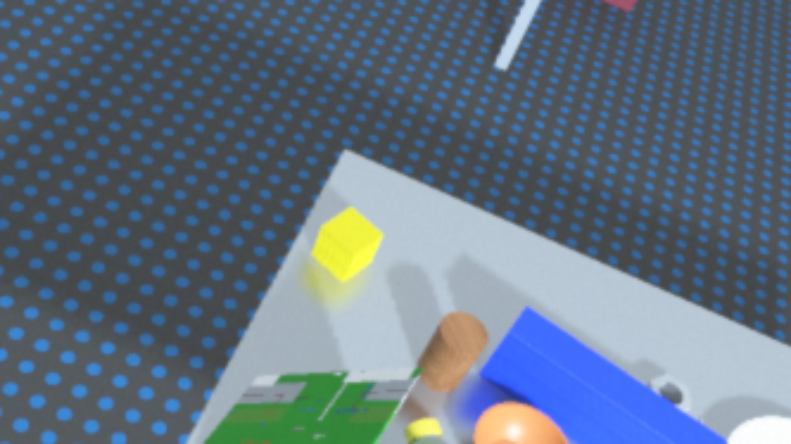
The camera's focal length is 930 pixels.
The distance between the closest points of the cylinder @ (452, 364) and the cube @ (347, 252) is 10 centimeters.
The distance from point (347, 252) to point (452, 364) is 15 centimeters.
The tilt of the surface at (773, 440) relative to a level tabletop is 32°.
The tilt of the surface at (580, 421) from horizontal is 90°.
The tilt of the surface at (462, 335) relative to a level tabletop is 1°.
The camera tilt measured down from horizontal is 44°.
